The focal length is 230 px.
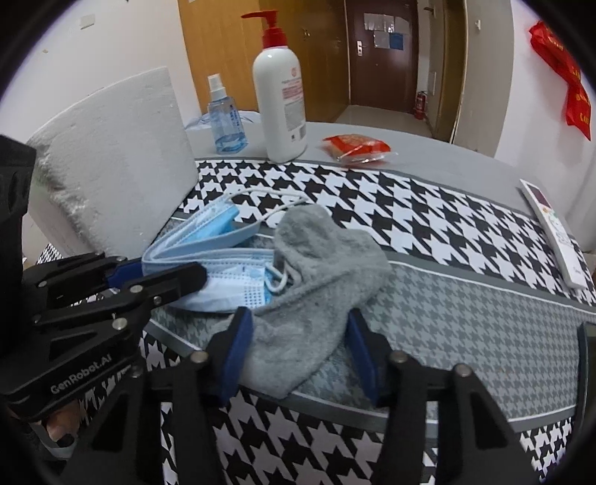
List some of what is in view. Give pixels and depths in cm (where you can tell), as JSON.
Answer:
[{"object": "grey sock", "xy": [317, 299], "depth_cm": 12.7}, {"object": "remote", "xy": [555, 231]}]

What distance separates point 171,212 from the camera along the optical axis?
0.731 feet

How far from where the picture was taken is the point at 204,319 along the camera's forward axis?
0.143 metres

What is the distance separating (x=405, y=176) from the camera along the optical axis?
0.757 feet

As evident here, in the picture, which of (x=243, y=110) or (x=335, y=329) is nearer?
(x=335, y=329)

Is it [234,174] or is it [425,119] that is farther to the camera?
[425,119]

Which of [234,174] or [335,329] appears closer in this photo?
[335,329]

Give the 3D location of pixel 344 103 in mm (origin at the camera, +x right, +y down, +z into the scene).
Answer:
(669, -2174, 2729)

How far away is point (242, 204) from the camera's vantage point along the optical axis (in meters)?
0.221

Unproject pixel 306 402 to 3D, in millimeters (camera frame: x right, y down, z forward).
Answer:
(4, 80, 105)

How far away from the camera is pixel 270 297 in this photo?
14.3 cm

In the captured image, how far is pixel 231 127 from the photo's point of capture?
0.289 metres

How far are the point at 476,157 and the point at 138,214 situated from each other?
472 millimetres

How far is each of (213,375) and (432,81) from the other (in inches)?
133.94

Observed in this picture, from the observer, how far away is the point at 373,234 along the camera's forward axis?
179 mm

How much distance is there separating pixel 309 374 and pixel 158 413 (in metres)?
0.079

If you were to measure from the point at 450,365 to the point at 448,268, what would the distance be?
7.6 centimetres

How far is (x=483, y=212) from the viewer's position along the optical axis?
18.4cm
